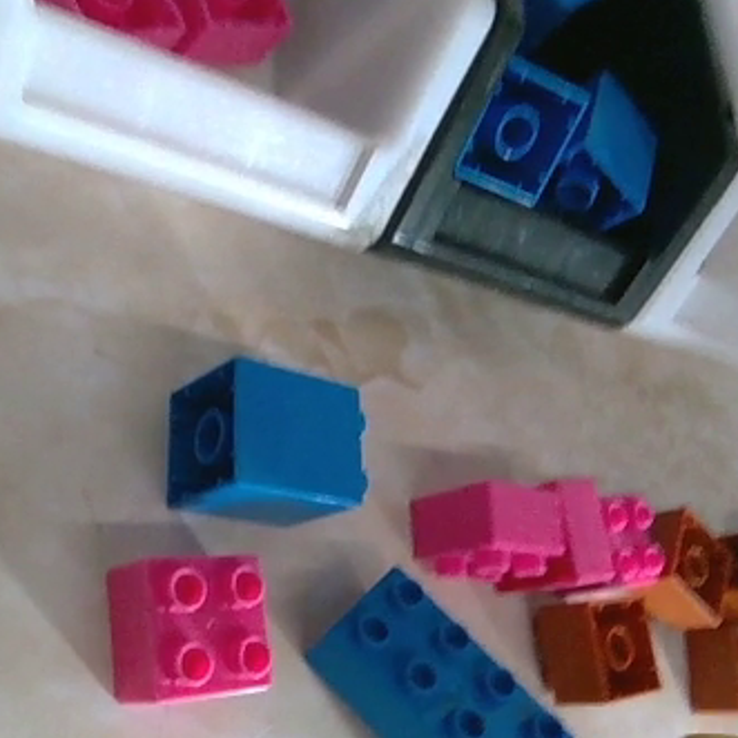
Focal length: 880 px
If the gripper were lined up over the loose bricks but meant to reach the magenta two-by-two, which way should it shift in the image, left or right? left
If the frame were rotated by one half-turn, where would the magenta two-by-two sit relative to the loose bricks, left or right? right
